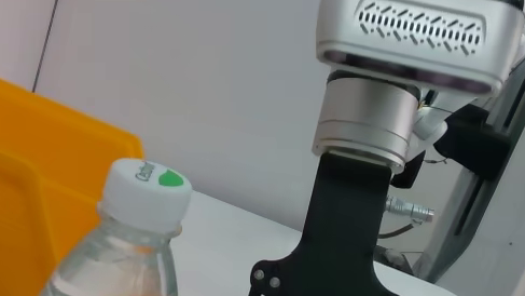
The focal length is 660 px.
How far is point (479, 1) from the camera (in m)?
0.317
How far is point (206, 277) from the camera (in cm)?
60.5
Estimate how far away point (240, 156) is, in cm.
84.5
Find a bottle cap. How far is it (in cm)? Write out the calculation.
Location: (146, 196)
Endpoints: (106, 185), (187, 207)
Apparent size = √((187 - 106)² + (207 - 185)²) = 84 px
Real size ≈ 3.0 cm
Distance = focal length × real size / apparent size = 660 × 3.0 / 84 = 23.6 cm
